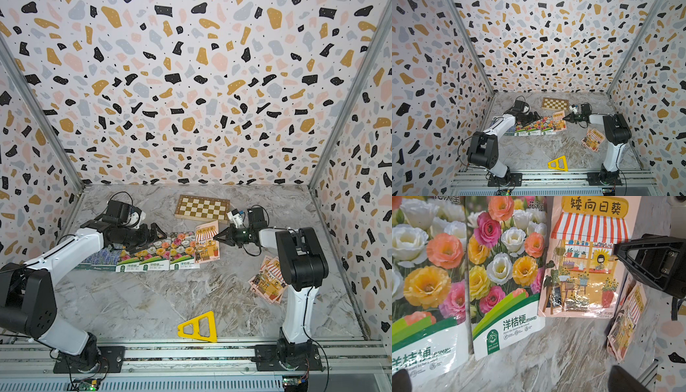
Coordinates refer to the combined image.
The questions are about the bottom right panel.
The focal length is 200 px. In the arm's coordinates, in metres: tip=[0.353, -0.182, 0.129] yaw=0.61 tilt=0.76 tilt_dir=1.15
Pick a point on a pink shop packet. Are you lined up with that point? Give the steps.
Pink shop packet: pixel (587, 247)
Going straight down, the gripper lands at: (435, 315)
Offset right in the image ≈ 0.182 m
Offset up in the image ≈ 0.054 m
Image right, in the arm's axes = (cos(yaw), sin(yaw)) = (cos(0.61), sin(0.61)) = (0.820, 0.573)
Image up, in the arm's axes = (-sin(yaw), cos(yaw)) = (-0.573, 0.820)
Move = offset right * image right + offset up * image up = 0.182 * (0.820, 0.573) + 0.054 * (-0.573, 0.820) = (0.118, 0.149) m
Goal = tip + move = (0.353, -0.182) + (0.118, 0.149) = (0.471, -0.033) m
Length of the move = sqrt(0.118^2 + 0.149^2) = 0.190 m
Lined up (within 0.02 m)? 0.190 >= 0.02, so no
